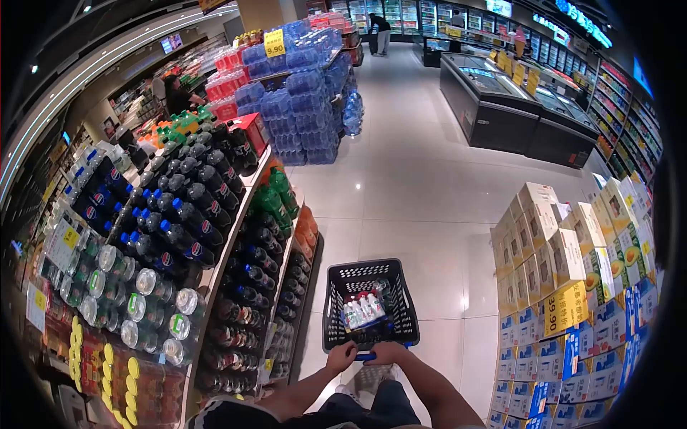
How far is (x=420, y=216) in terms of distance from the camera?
169.5cm

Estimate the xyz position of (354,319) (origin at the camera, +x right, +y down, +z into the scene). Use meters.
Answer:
(0.103, 0.533, 1.008)

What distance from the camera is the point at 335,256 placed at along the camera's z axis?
158.3cm

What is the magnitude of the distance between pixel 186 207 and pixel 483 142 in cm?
263.8

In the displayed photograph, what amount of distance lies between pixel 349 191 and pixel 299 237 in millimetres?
791

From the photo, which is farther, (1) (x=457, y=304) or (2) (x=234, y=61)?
(2) (x=234, y=61)

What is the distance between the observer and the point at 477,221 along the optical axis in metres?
1.555

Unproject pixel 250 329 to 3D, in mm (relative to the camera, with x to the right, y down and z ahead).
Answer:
(-351, 496, 794)

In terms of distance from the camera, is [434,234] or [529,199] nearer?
[529,199]

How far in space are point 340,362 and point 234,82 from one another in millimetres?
2352

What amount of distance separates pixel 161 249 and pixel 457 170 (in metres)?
2.310

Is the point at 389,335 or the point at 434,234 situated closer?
the point at 389,335

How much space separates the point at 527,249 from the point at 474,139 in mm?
1555

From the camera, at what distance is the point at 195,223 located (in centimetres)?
60.3

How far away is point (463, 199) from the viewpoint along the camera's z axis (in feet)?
5.659

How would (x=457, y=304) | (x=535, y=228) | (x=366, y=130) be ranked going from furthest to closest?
(x=366, y=130) → (x=457, y=304) → (x=535, y=228)

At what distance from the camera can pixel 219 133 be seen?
0.811 meters

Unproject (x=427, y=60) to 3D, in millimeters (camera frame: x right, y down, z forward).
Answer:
(2147, -3499, 3812)

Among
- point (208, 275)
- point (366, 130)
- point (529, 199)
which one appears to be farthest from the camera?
point (366, 130)

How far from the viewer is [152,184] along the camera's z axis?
615mm

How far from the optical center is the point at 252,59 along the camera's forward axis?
1692 millimetres

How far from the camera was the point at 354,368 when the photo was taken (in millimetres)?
1099

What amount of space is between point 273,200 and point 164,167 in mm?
545
